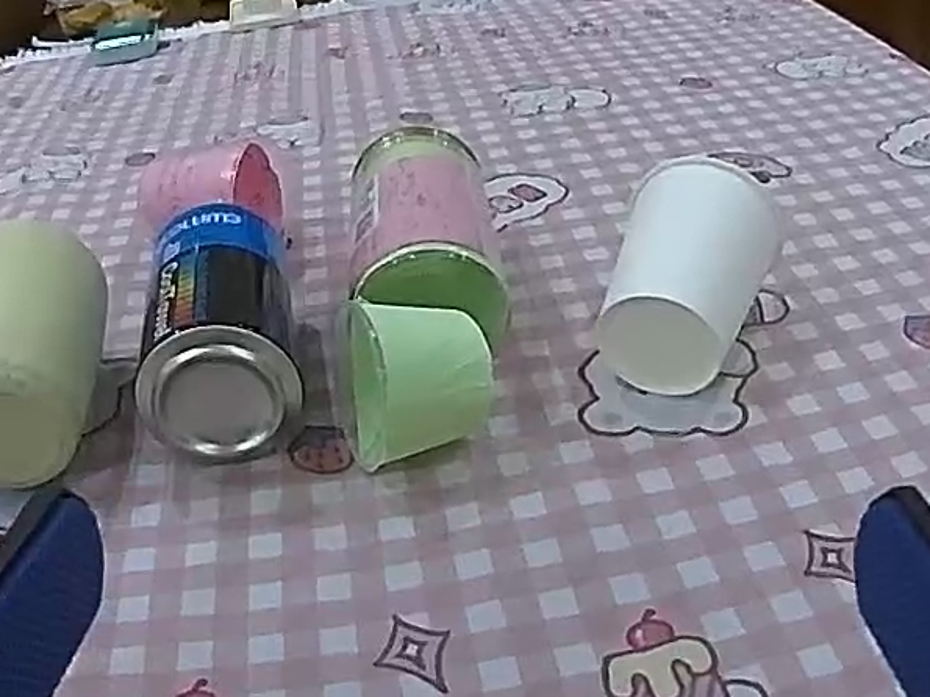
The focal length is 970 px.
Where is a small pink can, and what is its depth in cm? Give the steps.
Location: (421, 244)
Edges: (354, 236), (494, 236)
Size in pixels = 494 - 354 = 140 px
Real size: about 5.9 cm
Depth = focal length * real size / size in pixels = 970 * 5.9 / 140 = 40.9 cm
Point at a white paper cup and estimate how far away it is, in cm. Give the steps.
Location: (699, 250)
Edges: (623, 247), (749, 309)
Size in pixels = sqrt((749 - 623)^2 + (309 - 247)^2) = 140 px
Real size: about 5.7 cm
Depth = focal length * real size / size in pixels = 970 * 5.7 / 140 = 39.5 cm
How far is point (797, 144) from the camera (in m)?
0.593
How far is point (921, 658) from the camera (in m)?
0.090
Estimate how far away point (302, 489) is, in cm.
35.2
